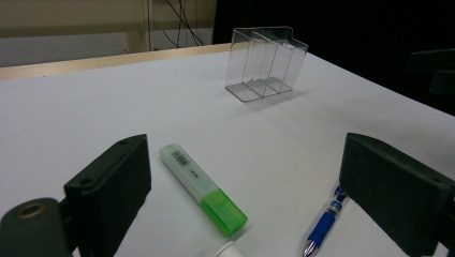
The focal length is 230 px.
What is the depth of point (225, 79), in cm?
40.8
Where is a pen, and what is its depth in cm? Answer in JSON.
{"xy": [320, 232], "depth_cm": 20.7}
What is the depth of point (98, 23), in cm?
148.4
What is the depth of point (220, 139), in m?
0.304
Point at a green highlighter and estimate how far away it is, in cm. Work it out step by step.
Location: (220, 208)
Edge pixels: (192, 195), (210, 179)
Span in the image = sqrt((210 - 192)**2 + (195 - 179)**2) = 24 px
Physical span ~ 2.3 cm
Distance from the camera = focal length * physical span / span in the image = 230 * 2.3 / 24 = 22.0 cm
